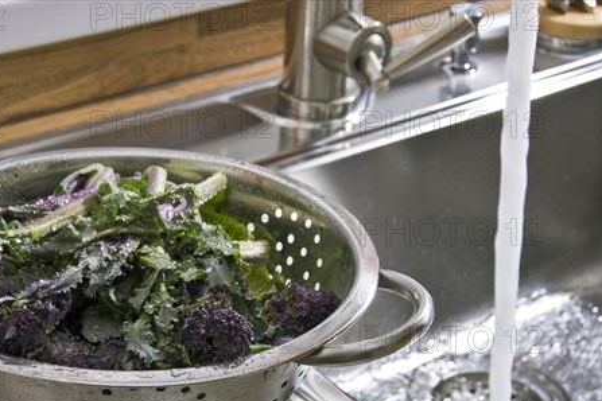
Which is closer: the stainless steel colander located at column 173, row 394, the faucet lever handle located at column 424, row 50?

The stainless steel colander.

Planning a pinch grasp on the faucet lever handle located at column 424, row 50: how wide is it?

1.3 cm.

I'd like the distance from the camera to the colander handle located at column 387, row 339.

87.5 cm.

